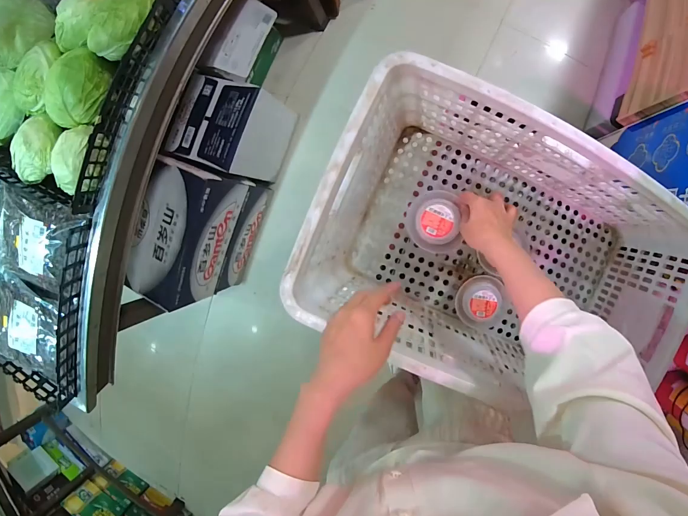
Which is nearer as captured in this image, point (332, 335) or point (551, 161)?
point (332, 335)

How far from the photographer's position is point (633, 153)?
2.251ft

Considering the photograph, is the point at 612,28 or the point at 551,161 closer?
the point at 551,161

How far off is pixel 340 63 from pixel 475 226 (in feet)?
3.328

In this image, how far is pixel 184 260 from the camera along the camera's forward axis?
0.907 meters

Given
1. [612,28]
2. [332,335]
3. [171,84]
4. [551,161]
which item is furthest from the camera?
[612,28]

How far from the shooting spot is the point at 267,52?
1.165 m

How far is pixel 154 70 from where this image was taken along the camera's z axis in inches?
19.37

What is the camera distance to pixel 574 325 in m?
0.321

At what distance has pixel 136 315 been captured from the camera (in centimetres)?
97.1

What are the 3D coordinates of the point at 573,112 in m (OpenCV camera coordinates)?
(0.823, -0.562, 1.104)

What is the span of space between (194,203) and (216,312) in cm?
65.4

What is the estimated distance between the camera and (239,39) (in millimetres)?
980

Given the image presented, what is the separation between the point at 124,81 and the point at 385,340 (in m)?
0.544

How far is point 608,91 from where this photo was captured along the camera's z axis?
35.79 inches

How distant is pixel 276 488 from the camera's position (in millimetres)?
311

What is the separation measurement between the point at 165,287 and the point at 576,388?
0.943m

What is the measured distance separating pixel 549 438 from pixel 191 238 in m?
0.879

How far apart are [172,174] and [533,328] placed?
34.44 inches

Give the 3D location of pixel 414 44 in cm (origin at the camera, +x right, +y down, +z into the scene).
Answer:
(21.8, -75.4, 112.8)

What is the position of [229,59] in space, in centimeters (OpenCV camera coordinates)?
(-36.8, -59.8, 97.4)

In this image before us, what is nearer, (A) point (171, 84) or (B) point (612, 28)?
(A) point (171, 84)

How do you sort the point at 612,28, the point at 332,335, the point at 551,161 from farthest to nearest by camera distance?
the point at 612,28 → the point at 551,161 → the point at 332,335
